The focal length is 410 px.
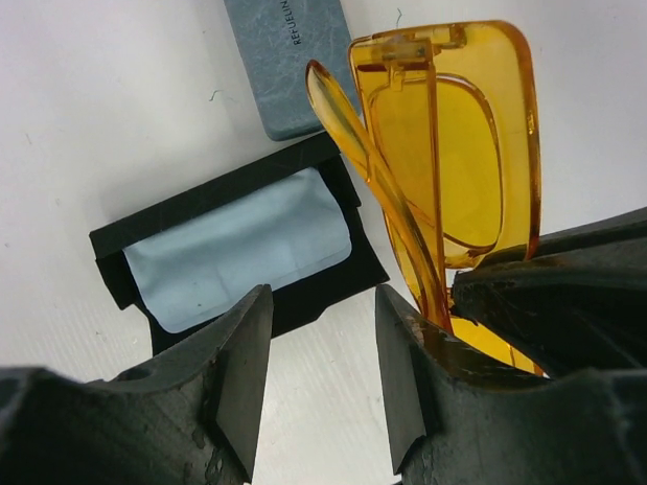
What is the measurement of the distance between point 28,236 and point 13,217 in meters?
0.01

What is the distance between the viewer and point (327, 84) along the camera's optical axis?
9.3 centimetres

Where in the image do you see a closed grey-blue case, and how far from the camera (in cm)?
[285, 53], 24.0 cm

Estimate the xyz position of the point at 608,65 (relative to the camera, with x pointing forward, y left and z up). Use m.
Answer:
(0.293, -0.210, 0.130)

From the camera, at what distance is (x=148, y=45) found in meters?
0.27

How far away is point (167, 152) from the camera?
27.1 centimetres

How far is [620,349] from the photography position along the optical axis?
80mm

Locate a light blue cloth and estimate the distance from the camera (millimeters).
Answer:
(238, 248), 276 millimeters

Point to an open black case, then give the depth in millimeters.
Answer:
(332, 289), 261 millimeters

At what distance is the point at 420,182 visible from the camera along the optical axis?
9.5cm

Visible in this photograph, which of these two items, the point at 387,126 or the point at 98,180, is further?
the point at 98,180

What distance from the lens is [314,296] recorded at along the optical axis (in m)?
0.26

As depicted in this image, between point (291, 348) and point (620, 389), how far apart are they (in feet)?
0.87

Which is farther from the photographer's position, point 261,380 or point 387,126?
point 261,380

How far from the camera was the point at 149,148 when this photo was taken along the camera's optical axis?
27.0 cm

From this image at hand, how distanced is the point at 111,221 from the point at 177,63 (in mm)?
113

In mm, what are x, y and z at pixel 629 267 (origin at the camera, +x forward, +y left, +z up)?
(71, -55, -4)

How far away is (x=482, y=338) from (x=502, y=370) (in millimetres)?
51

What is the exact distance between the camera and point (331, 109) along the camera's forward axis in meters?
0.09

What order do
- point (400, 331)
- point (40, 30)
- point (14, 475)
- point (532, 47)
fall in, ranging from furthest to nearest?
point (532, 47), point (40, 30), point (400, 331), point (14, 475)
